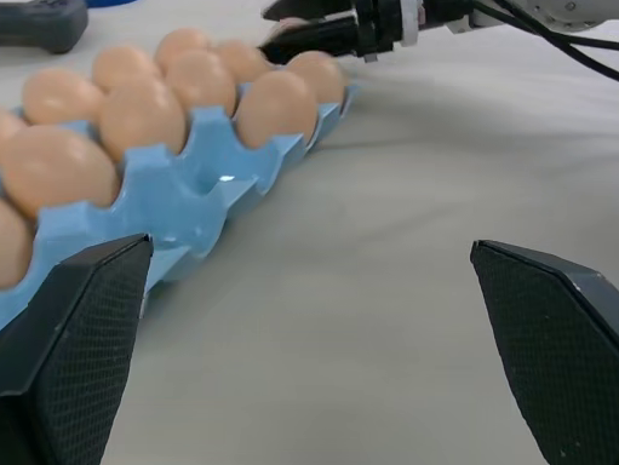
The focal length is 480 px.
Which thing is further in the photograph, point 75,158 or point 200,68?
point 200,68

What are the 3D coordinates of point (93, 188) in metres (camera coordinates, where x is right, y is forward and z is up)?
(-0.085, 0.184, 0.018)

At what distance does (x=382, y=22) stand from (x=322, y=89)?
0.238 feet

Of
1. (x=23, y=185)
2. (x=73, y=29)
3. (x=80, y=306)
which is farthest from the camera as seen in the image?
(x=73, y=29)

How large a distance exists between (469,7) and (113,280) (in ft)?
1.00

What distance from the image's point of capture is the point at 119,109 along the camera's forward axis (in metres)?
0.21

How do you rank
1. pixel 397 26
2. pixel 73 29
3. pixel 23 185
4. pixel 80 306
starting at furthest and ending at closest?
pixel 73 29, pixel 397 26, pixel 23 185, pixel 80 306

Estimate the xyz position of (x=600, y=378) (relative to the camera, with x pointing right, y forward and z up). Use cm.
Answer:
(3.9, 6.7, -2.0)

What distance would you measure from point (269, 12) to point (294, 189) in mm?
173

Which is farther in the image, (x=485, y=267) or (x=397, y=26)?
(x=397, y=26)

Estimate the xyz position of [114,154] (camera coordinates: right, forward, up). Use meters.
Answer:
(-0.089, 0.211, 0.036)

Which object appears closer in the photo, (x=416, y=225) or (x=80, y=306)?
(x=80, y=306)

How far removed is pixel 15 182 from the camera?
17.3cm

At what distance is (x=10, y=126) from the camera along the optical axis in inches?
7.96

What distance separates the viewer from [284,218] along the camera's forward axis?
0.780 ft

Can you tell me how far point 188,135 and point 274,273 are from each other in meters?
0.08

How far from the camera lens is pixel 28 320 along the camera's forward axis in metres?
0.06

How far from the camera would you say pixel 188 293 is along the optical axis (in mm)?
194

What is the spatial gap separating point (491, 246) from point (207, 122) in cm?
16.6

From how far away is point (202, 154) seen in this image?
0.742 ft

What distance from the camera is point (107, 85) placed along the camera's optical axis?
242mm

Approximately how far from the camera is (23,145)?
176mm

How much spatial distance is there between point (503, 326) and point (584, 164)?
0.792 ft
